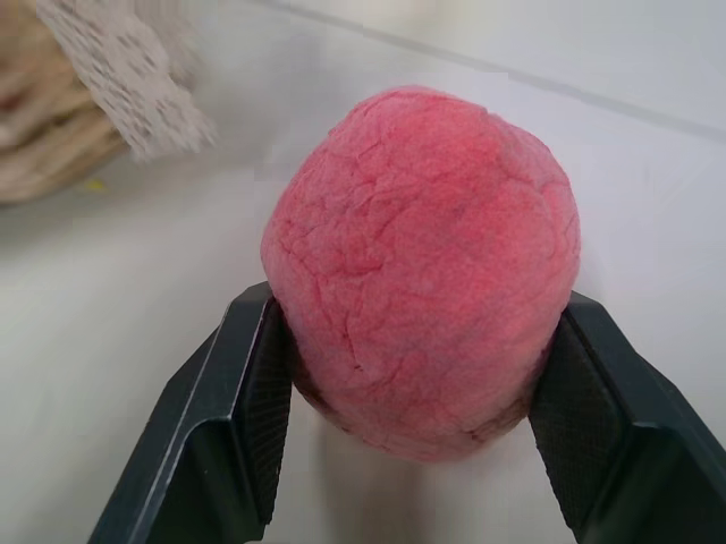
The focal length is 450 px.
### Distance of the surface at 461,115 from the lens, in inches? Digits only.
2.8

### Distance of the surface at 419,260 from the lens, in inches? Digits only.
2.6

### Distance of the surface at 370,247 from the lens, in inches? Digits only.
2.6

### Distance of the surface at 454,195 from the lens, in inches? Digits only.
2.6

